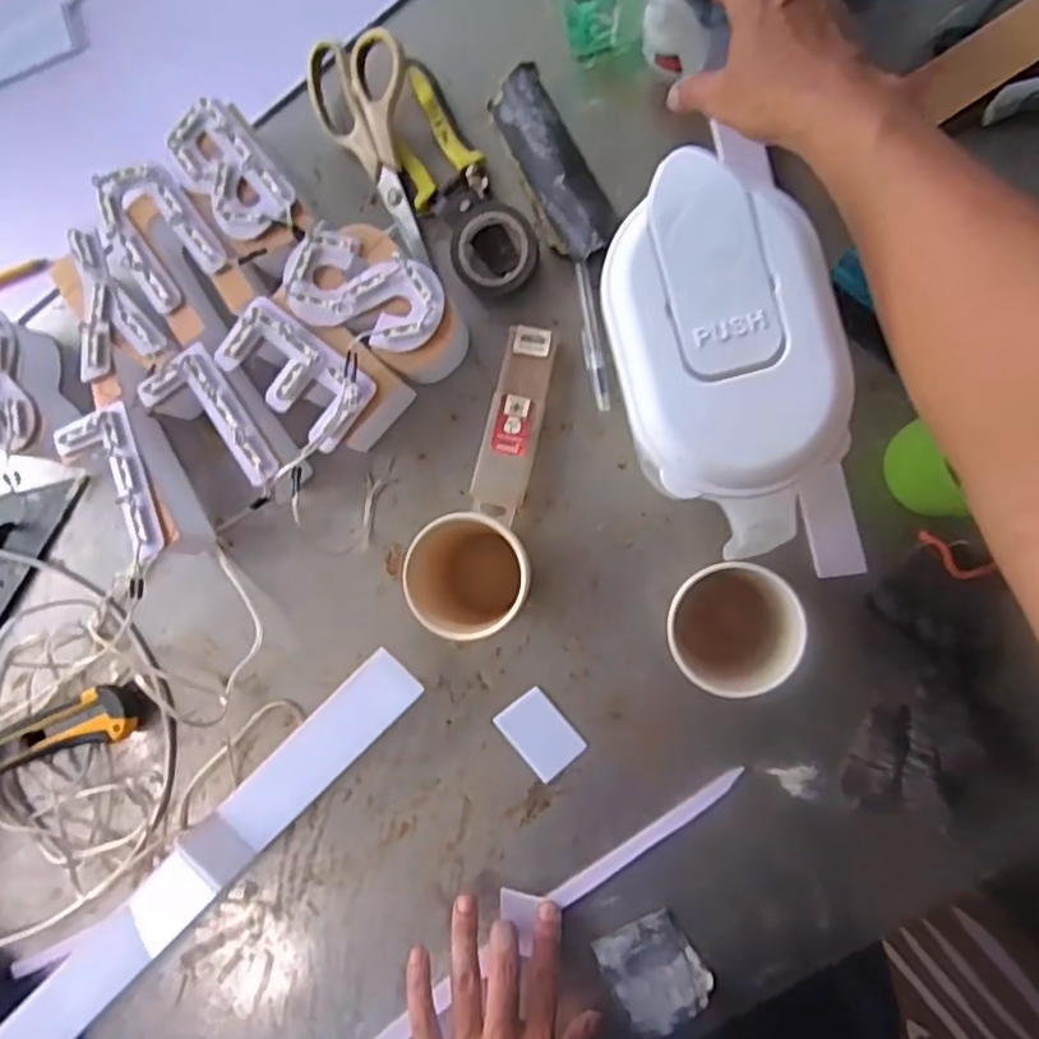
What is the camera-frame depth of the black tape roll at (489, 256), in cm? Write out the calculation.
Opposite edges: (493, 199), (493, 300)
True size parallel to the image plane ≈ 7.0 cm
Apparent size = 300 - 199 = 101 px
Focal length ≈ 720 px
Distance = focal length * true size / apparent size = 720 * 7.0 / 101 = 49.9 cm
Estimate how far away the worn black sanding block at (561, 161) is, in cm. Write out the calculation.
Opposite edges: (505, 78), (600, 252)
True size parallel to the image plane ≈ 13.7 cm
Apparent size = sqrt((600 - 505)^2 + (252 - 78)^2) = 198 px
Distance = focal length * true size / apparent size = 720 * 13.7 / 198 = 49.8 cm
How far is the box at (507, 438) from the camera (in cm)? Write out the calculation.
Opposite edges: (540, 327), (493, 517)
True size parallel to the image plane ≈ 13.5 cm
Apparent size = sqrt((540 - 493)^2 + (517 - 327)^2) = 196 px
Distance = focal length * true size / apparent size = 720 * 13.5 / 196 = 49.6 cm
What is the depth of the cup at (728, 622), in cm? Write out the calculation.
Opposite edges: (666, 630), (807, 630)
True size parallel to the image plane ≈ 8.5 cm
Apparent size = 807 - 666 = 141 px
Distance = focal length * true size / apparent size = 720 * 8.5 / 141 = 43.4 cm
